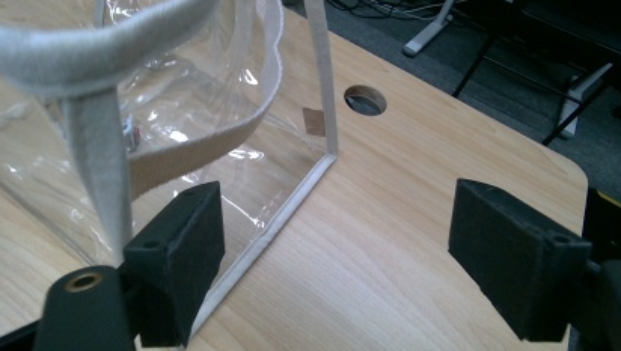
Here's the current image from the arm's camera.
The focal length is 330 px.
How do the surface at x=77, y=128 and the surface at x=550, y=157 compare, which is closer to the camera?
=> the surface at x=77, y=128
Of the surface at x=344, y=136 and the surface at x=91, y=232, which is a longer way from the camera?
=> the surface at x=344, y=136
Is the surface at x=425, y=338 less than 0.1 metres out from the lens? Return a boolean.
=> false
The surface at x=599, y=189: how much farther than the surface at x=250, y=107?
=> 0.997 metres
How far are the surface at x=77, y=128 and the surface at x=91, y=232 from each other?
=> 0.209 metres
